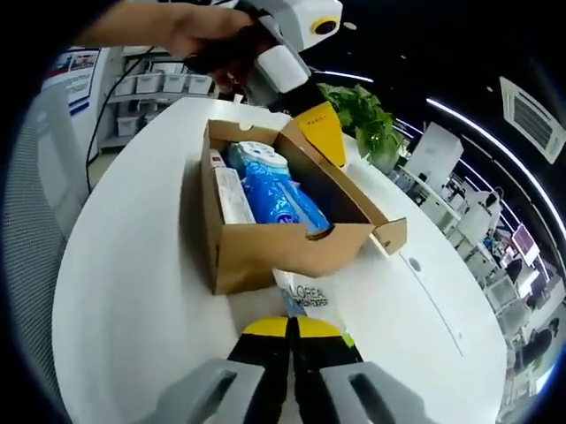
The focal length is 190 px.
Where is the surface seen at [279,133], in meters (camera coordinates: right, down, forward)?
(-0.026, -0.199, 0.353)

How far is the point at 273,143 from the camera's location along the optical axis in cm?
36.5

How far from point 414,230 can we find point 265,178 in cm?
51.9

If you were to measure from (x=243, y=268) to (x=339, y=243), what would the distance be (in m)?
0.09

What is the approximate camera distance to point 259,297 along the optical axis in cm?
17.5

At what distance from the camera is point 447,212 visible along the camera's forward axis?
6.890 feet

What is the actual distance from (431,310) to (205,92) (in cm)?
247.5

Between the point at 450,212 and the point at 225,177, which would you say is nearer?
the point at 225,177

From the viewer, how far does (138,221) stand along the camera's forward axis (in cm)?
17.1

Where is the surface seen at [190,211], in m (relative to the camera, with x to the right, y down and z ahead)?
(-0.133, -0.023, 0.220)

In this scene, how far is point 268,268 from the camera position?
15.4 centimetres

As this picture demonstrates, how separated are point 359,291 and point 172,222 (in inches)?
10.12

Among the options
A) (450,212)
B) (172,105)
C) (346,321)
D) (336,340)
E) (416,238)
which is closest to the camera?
(336,340)

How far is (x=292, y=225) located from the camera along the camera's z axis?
0.13 meters

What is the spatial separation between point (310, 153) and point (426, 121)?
592.7 centimetres

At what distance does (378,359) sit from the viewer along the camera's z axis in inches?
6.22

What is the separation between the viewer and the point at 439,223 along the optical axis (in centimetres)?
226.5

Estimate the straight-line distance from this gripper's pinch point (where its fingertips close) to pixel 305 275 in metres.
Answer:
0.07

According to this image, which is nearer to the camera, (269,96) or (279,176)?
(269,96)

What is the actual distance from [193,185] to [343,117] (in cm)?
42.8

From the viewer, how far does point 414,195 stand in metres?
3.45

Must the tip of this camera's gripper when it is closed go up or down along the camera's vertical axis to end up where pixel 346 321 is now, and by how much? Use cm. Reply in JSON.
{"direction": "down", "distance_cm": 4.9}

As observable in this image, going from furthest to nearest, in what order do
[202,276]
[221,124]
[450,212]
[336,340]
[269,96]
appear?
[450,212] → [221,124] → [202,276] → [269,96] → [336,340]

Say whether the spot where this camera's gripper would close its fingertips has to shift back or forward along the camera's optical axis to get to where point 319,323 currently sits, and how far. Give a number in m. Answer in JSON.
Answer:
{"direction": "back", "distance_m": 0.036}

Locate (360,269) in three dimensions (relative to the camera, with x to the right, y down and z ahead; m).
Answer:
(0.104, 0.062, 0.264)

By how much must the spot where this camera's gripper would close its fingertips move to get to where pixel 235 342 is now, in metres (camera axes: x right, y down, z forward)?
(-0.058, 0.041, 0.004)

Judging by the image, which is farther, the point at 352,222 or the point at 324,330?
the point at 352,222
